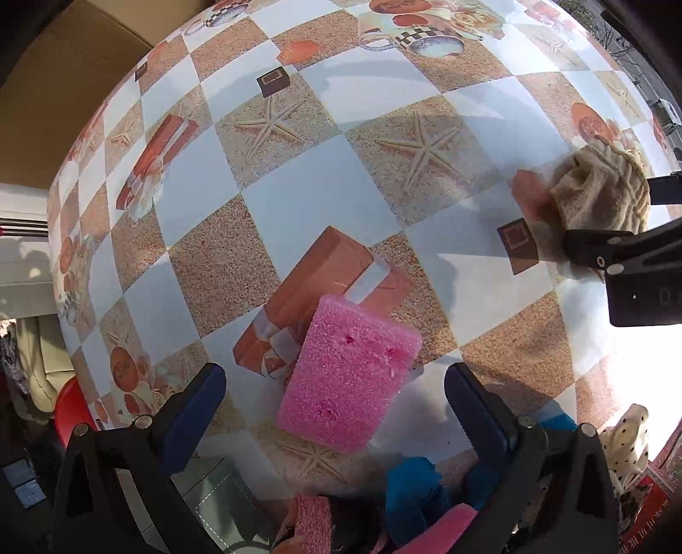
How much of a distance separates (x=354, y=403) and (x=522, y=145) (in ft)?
0.534

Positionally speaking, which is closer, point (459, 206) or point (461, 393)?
point (461, 393)

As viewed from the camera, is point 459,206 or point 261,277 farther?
point 261,277

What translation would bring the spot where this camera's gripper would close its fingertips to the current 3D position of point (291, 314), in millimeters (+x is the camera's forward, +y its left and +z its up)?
(1, 21, 23)

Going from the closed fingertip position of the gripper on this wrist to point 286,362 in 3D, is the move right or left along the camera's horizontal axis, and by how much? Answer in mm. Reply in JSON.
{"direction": "left", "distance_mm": 25}

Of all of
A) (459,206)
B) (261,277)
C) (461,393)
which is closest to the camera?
(461,393)

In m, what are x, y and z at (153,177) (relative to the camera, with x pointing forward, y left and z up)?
(0.148, 0.136, 0.085)

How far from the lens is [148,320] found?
0.504 ft

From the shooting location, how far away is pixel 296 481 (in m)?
0.137

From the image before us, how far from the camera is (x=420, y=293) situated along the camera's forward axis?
11.9cm

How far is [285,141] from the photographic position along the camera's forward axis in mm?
128

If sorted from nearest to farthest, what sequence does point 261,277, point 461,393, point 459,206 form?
point 461,393
point 459,206
point 261,277

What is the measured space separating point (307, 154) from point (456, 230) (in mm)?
86

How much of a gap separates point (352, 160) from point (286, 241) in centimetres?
5.4

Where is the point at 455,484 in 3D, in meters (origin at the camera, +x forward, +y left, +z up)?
(0.117, -0.075, -0.121)

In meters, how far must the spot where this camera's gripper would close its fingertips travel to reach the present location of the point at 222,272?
0.078

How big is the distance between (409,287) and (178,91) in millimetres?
236

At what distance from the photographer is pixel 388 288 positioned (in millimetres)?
122

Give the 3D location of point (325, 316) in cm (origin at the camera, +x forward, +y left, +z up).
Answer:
(10.3, 0.4, -1.0)

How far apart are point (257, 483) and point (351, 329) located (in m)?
0.142

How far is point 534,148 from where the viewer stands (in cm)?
10.0

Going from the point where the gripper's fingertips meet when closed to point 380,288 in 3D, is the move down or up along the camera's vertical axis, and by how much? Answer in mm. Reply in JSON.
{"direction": "up", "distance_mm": 36}

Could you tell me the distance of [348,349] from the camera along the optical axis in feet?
0.339

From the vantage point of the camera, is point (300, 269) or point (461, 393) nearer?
point (461, 393)

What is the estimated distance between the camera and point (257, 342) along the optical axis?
13.6cm

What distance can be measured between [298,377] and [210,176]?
12.7 cm

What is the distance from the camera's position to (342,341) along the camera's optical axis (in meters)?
0.104
